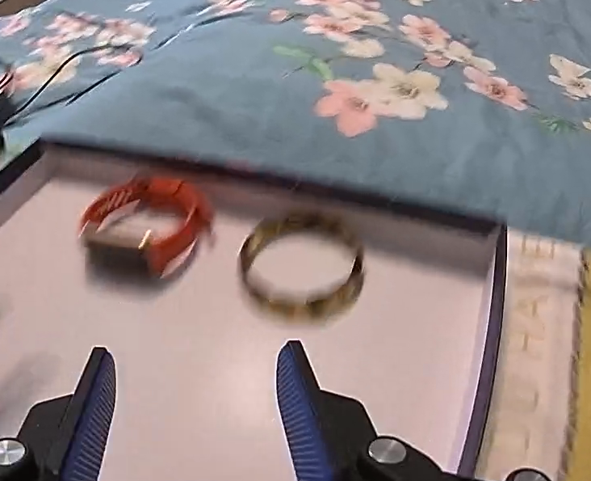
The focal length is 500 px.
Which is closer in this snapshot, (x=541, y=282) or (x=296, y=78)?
(x=541, y=282)

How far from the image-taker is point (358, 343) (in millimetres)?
218

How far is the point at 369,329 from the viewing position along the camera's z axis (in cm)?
22.3

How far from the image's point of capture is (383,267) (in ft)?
0.816

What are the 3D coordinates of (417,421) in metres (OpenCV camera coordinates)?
(0.052, 0.072, 0.189)

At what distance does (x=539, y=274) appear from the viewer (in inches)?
9.30

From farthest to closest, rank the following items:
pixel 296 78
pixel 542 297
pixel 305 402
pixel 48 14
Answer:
pixel 48 14 → pixel 296 78 → pixel 542 297 → pixel 305 402

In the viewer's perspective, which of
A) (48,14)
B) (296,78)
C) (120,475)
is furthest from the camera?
(48,14)

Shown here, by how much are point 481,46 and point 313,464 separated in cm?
71.3

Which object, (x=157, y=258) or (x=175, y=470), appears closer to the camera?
(x=175, y=470)

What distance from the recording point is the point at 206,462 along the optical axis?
0.585 feet

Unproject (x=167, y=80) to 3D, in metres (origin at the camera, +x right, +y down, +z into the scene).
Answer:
(-0.139, -0.180, 0.522)

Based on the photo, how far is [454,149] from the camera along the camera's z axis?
1.433ft

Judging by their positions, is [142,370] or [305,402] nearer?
[305,402]

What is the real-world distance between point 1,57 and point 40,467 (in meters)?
0.946

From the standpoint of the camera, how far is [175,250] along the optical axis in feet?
0.808

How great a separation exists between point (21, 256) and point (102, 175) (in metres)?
0.076

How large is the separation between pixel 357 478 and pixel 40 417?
2.29 inches

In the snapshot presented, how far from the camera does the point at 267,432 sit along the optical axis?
188mm

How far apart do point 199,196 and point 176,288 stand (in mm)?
61

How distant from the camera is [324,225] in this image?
261mm

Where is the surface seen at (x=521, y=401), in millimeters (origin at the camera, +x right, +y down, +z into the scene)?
(101, 68, 192)

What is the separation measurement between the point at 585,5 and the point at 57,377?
1126 mm
